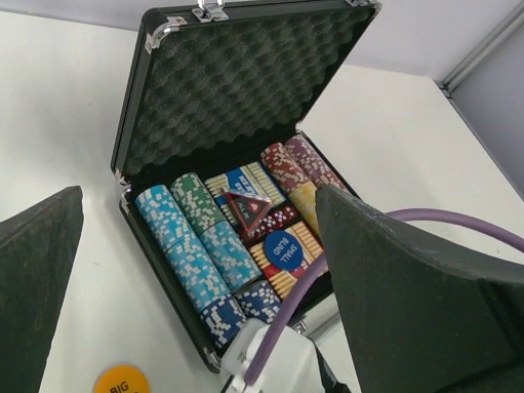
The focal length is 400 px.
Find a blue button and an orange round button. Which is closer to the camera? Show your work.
Blue button: pixel (283, 249), depth ≈ 45.4 cm
Orange round button: pixel (123, 378), depth ≈ 35.3 cm
Depths: 35.3 < 45.4
Closer to the camera: orange round button
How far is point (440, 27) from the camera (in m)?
0.814
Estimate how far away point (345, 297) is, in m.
0.121
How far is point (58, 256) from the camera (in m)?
0.125
